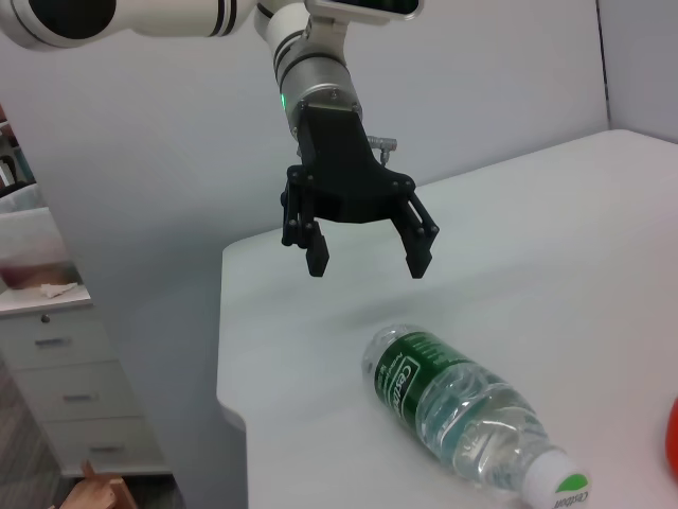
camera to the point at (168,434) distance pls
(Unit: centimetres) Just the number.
104.0
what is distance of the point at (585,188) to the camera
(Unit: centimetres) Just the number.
78.2
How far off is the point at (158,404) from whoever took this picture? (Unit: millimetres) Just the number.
1015
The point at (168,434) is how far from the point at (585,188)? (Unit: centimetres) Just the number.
73.0
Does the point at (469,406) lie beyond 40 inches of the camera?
No
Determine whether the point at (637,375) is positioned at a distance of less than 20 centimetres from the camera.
No
